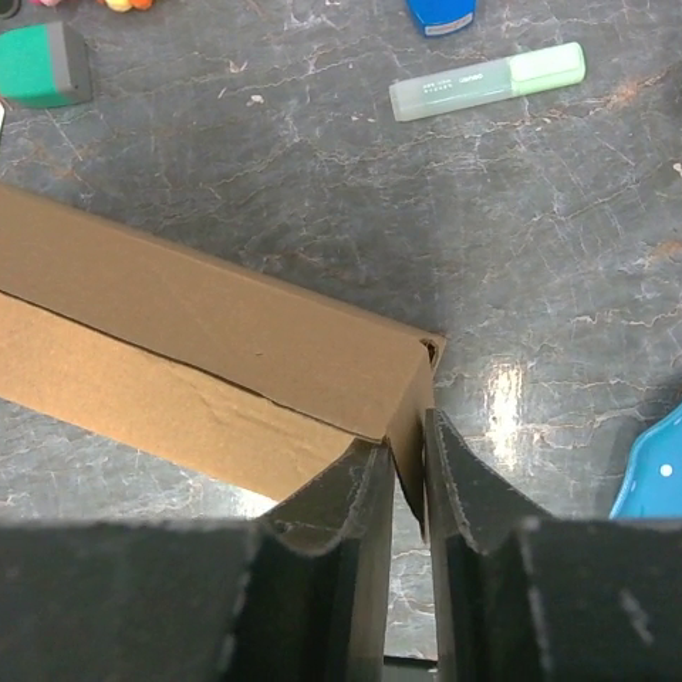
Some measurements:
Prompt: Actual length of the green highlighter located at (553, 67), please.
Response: ~11.6 centimeters.

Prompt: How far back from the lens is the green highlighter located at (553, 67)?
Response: ~32.5 centimeters.

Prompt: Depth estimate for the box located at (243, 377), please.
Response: ~15.5 centimeters.

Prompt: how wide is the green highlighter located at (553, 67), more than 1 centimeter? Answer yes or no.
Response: Yes.

